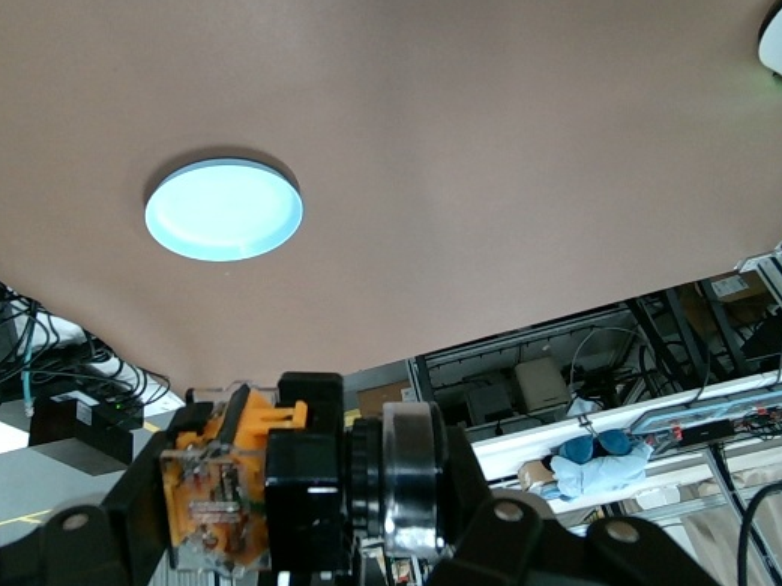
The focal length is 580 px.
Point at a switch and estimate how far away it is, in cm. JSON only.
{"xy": [245, 484], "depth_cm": 13.0}
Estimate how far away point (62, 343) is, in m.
0.908
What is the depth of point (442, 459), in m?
0.131
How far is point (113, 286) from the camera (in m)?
0.805
